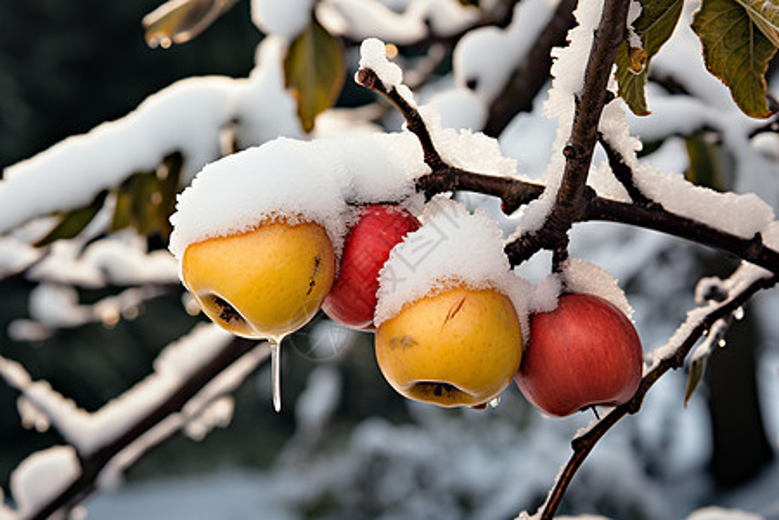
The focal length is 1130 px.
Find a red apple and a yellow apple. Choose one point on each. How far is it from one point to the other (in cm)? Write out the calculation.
Red apple: pixel (366, 264), depth ≈ 55.4 cm
Yellow apple: pixel (262, 278), depth ≈ 52.7 cm
Gap in the image plane ≈ 4.8 cm
Depth gap = 55.4 − 52.7 = 2.7 cm
Distance = √(gap in the image plane² + depth gap²) = √(4.8² + 2.7²) = 5.5 cm
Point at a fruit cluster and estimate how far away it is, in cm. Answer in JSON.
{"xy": [419, 304], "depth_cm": 54.3}
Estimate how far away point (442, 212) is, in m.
0.563
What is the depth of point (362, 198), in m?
0.570
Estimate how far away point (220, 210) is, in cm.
53.4
